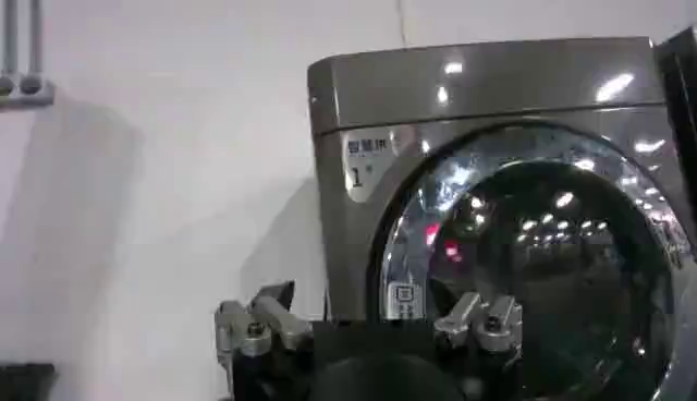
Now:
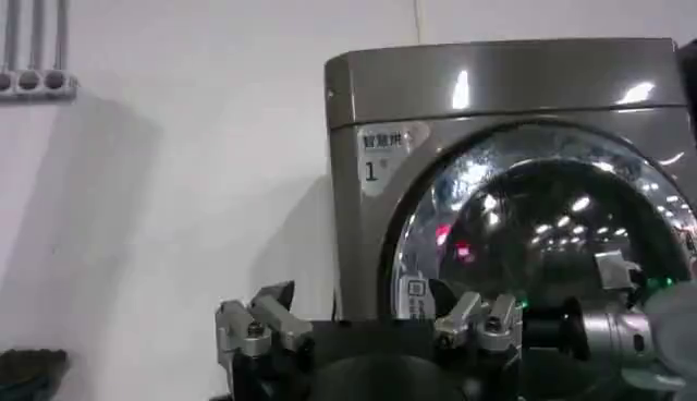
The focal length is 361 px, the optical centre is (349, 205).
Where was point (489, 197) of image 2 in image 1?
[475, 198]
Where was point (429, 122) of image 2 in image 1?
[414, 126]
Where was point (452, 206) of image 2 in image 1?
[439, 208]
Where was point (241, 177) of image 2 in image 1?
[228, 179]
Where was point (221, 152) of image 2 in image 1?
[207, 154]
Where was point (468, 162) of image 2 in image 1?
[454, 165]
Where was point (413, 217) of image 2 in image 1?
[401, 219]
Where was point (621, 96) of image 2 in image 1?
[601, 96]
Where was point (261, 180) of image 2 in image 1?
[249, 182]
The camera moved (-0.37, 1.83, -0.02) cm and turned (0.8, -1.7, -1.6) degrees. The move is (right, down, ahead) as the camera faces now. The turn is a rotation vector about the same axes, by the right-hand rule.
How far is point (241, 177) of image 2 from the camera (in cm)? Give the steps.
Same point in image 1: (228, 179)
Lens distortion: small
Corrected for the turn = (228, 179) rotated by (-0.8, 1.7, 1.6) degrees = (241, 181)
Disparity in y = 181 - 177 = 4 px, too small to triangulate
Depth by eye ≈ 141.9 cm
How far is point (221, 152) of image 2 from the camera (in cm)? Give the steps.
Same point in image 1: (207, 154)
Lens distortion: small
Corrected for the turn = (207, 154) rotated by (-0.8, 1.7, 1.6) degrees = (221, 156)
Disparity in y = 156 - 152 = 4 px, too small to triangulate
Depth by eye ≈ 143.4 cm
